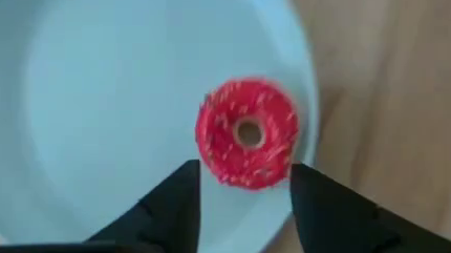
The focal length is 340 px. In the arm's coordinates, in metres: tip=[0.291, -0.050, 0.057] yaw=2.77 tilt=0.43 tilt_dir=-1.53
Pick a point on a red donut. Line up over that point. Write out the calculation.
Red donut: pixel (248, 118)
Spot straight below the gripper: (258, 166)
Error right in the image ≈ -0.005 m
Error up in the image ≈ 0.021 m
Image right, in the arm's axes = (cos(yaw), sin(yaw)) = (cos(2.77), sin(2.77)) = (-0.932, 0.363)
Image up, in the arm's axes = (-sin(yaw), cos(yaw)) = (-0.363, -0.932)
Move = error right × image right + error up × image up = -0.005 × (-0.932, 0.363) + 0.021 × (-0.363, -0.932) = (-0.003, -0.021) m
Goal = tip + move = (0.291, -0.050) + (-0.003, -0.021) = (0.288, -0.071) m
Length of the move = √((-0.003)² + (-0.021)²) = 0.021 m
Lined up before the move (within 0.02 m)? 0.021 ≥ 0.02, so no
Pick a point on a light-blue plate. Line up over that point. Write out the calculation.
Light-blue plate: pixel (135, 13)
Spot straight below the gripper: (258, 166)
Error right in the image ≈ -0.065 m
Error up in the image ≈ 0.078 m
Image right, in the arm's axes = (cos(yaw), sin(yaw)) = (cos(2.77), sin(2.77)) = (-0.932, 0.363)
Image up, in the arm's axes = (-sin(yaw), cos(yaw)) = (-0.363, -0.932)
Move = error right × image right + error up × image up = -0.065 × (-0.932, 0.363) + 0.078 × (-0.363, -0.932) = (0.032, -0.096) m
Goal = tip + move = (0.291, -0.050) + (0.032, -0.096) = (0.323, -0.146) m
Length of the move = √(0.032² + (-0.096)²) = 0.101 m
Lined up before the move (within 0.02 m)? 0.101 ≥ 0.02, so no
